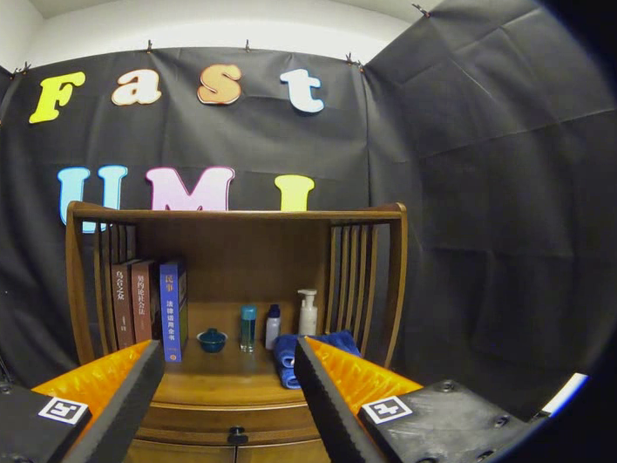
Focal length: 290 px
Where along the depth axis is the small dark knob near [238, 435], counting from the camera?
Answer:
About 40.0 cm
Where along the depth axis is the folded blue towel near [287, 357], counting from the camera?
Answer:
About 50.2 cm
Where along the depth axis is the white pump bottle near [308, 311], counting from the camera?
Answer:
About 68.9 cm
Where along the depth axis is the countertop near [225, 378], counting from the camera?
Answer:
About 49.5 cm
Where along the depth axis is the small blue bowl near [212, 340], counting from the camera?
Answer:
About 60.3 cm
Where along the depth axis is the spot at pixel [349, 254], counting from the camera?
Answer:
About 68.3 cm
